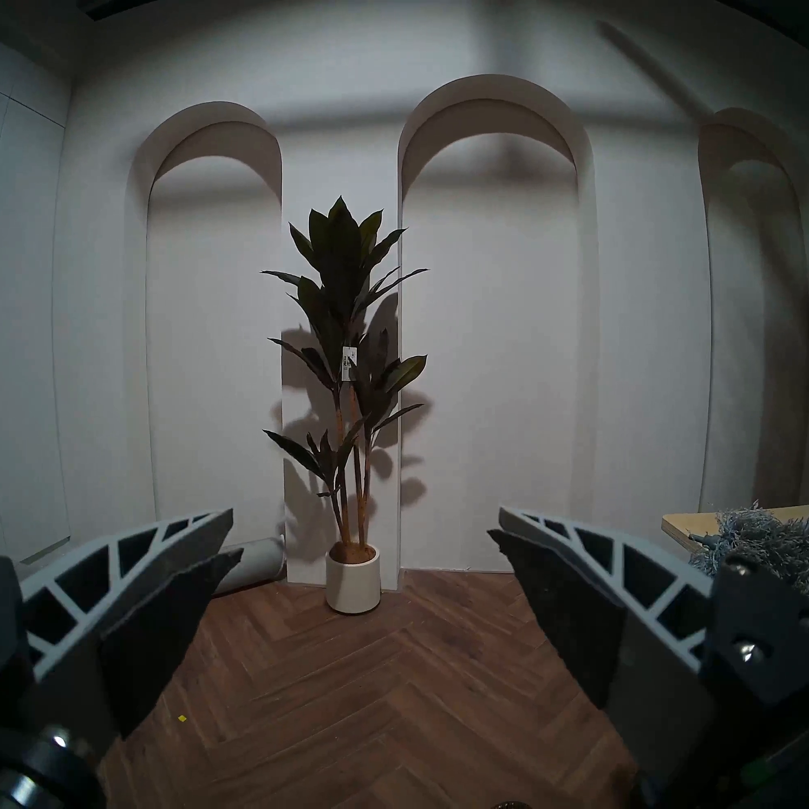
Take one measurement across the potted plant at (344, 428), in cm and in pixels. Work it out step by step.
Physical span ≈ 146.7 cm
Opposite edges: (343, 611), (346, 207)
Span in pixels = sqrt((346 - 343)^2 + (611 - 207)^2) = 404 px
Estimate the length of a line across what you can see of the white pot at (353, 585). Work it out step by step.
Physical span ≈ 21.1 cm
Opposite edges: (326, 582), (380, 581)
Span in pixels = sqrt((380 - 326)^2 + (582 - 581)^2) = 54 px
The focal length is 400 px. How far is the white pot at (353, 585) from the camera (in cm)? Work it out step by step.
Depth = focal length * physical span / span in pixels = 400 * 21.1 / 54 = 156.3 cm
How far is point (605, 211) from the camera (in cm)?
145.8
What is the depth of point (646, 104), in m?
1.383
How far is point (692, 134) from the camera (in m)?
1.366
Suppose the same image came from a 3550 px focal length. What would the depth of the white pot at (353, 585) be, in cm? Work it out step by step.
Depth = focal length * physical span / span in pixels = 3550 * 21.1 / 54 = 1387.1 cm
